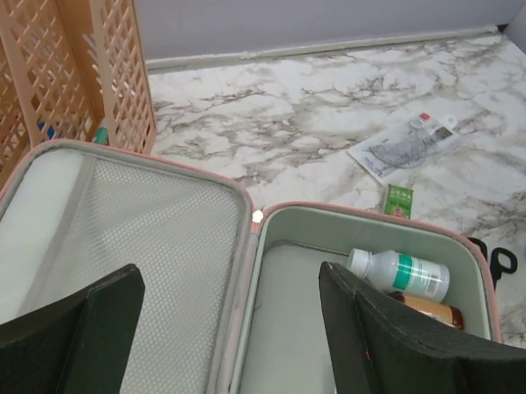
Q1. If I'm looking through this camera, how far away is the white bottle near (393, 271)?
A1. About 0.396 m.

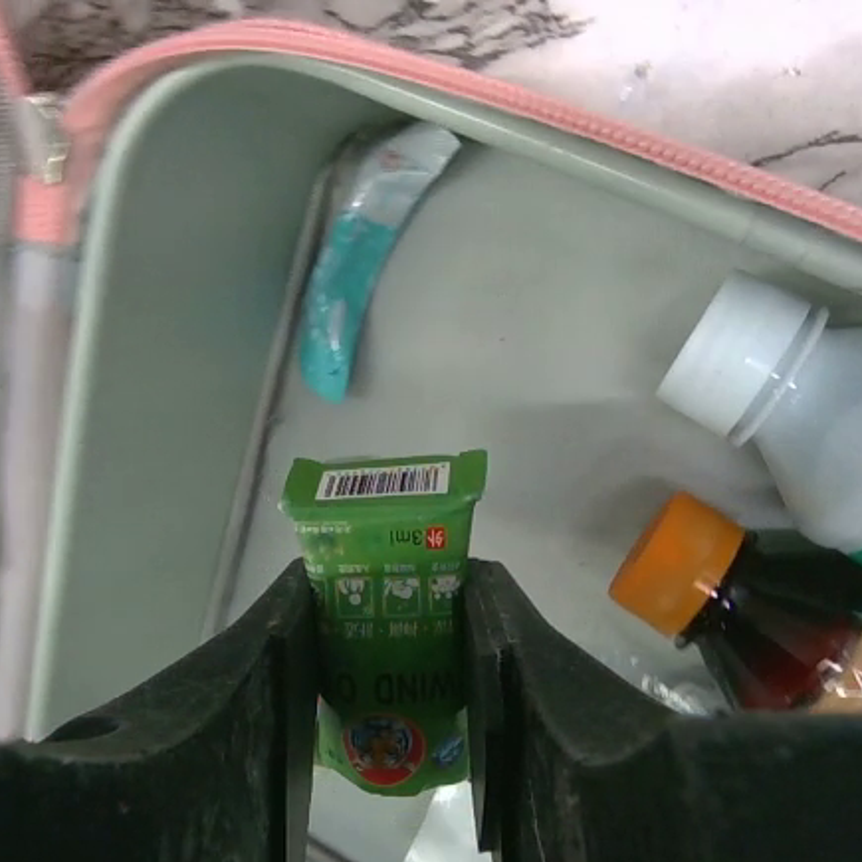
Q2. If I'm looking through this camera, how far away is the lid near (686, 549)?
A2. About 0.156 m.

